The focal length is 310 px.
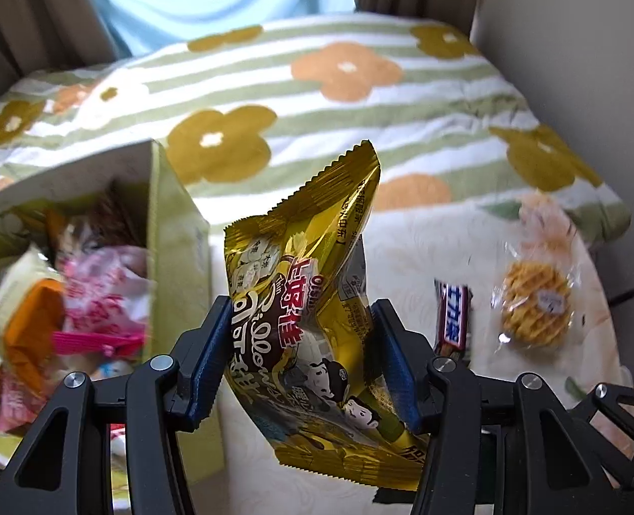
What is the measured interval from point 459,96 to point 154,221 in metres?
0.770

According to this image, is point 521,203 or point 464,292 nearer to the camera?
point 464,292

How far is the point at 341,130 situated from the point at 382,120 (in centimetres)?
10.1

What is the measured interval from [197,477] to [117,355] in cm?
10.0

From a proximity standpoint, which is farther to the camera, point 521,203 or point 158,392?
point 521,203

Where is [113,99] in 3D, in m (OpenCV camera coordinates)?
(-0.618, -0.464, 0.701)

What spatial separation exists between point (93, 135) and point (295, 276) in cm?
90.1

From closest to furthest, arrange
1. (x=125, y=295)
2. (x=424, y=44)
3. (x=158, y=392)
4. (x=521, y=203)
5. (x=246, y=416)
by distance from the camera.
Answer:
(x=158, y=392) → (x=125, y=295) → (x=246, y=416) → (x=521, y=203) → (x=424, y=44)

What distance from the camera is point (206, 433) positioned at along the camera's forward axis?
0.617 feet

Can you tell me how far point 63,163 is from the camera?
0.200 metres

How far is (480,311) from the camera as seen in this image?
0.259 metres

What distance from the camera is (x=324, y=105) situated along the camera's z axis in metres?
0.651

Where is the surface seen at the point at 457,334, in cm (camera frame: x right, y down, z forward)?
(11.7, 6.6, 23.7)

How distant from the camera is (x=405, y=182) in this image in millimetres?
497

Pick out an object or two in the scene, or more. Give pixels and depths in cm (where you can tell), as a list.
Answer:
- open yellow-green box [173,240]: 19.2 cm
- clear waffle pack [536,306]
- gold snack bag [309,321]: 9.1 cm
- dark chocolate bar [453,321]: 24.2 cm
- striped flower-print blanket [355,84]: 67.7 cm

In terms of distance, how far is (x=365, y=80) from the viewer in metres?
0.682

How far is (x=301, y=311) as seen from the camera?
9.0 centimetres

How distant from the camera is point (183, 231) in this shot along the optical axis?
0.216 metres
